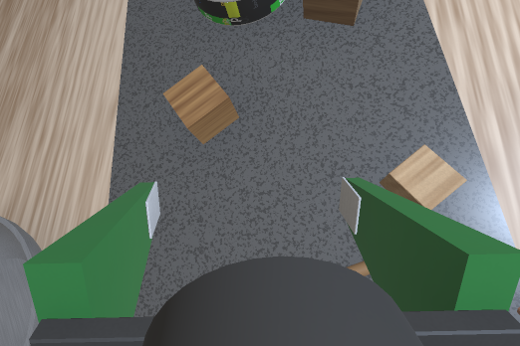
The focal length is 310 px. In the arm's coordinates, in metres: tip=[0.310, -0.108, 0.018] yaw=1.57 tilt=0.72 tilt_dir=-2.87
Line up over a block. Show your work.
Block: at (201, 104)
Going straight down, the gripper lands at: (265, 210)
Error right in the picture ≈ -0.032 m
Error up in the picture ≈ 0.064 m
Picture right, in the arm's axes = (cos(yaw), sin(yaw)) = (cos(1.57), sin(1.57)) = (0.001, 1.000)
Picture up, in the arm's axes = (-sin(yaw), cos(yaw)) = (-1.000, 0.001)
Move = error right · picture right + error up · picture up = -0.032 · (0.001, 1.000) + 0.064 · (-1.000, 0.001) = (-0.064, -0.032) m
New position = tip + move = (0.310, -0.108) + (-0.064, -0.032) = (0.246, -0.140) m
Distance to move = √((-0.064)² + (-0.032)²) = 0.072 m
Lined up before the move (within 0.02 m)? 0.072 ≥ 0.02, so no
